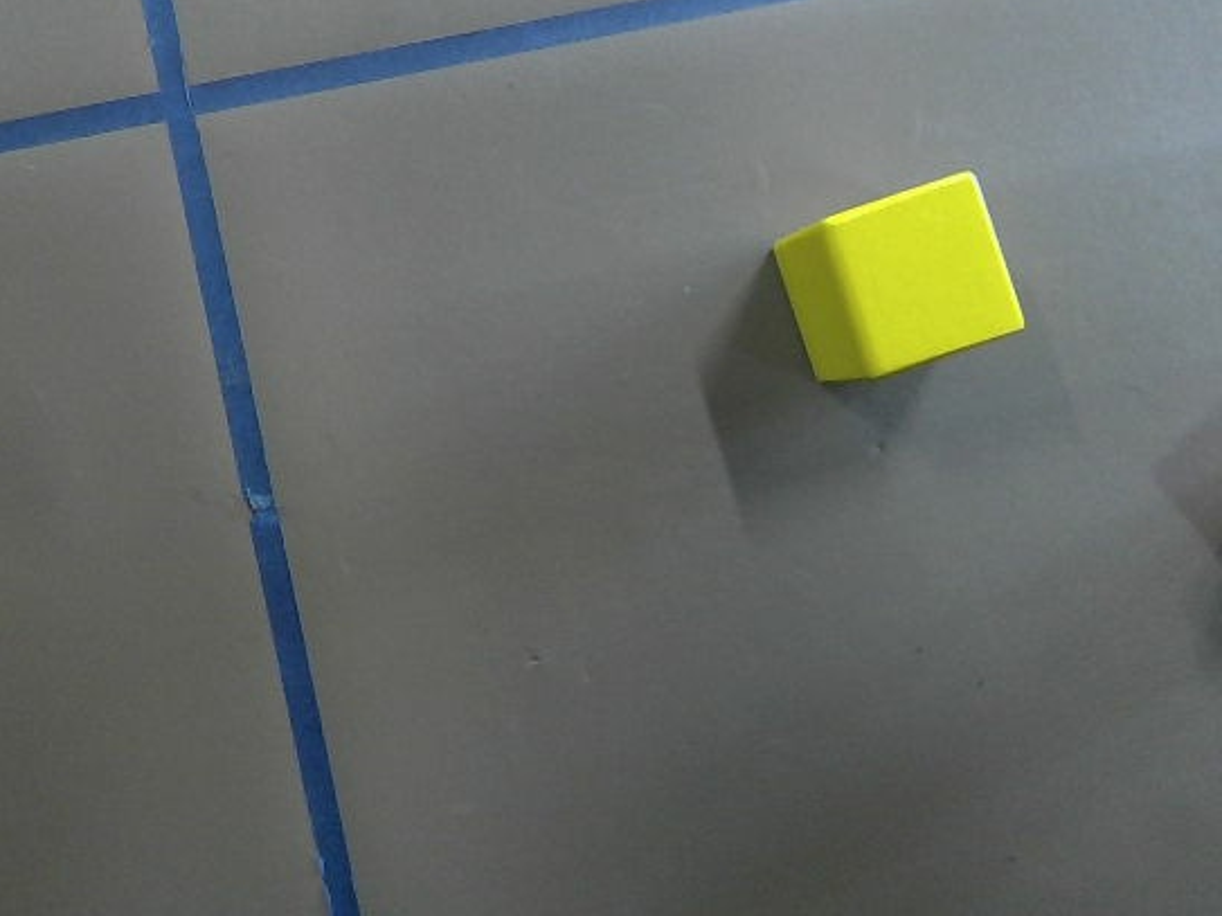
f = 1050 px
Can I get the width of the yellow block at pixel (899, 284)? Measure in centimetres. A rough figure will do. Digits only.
6
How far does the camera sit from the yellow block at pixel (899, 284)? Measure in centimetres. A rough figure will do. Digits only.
30
